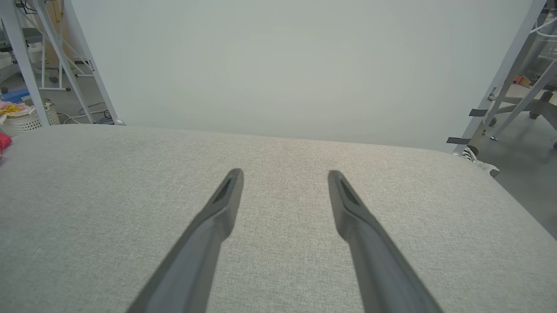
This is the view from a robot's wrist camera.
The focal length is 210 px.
Depth estimate for the point at 247,66, please. Use centimetres. Roughly is fine.
It's 60 centimetres away.

The point at 294,69: less than 100 centimetres from camera? Yes or no?
Yes

Is the point at 371,205 at a shallower depth than the point at 319,164? Yes or no?
Yes

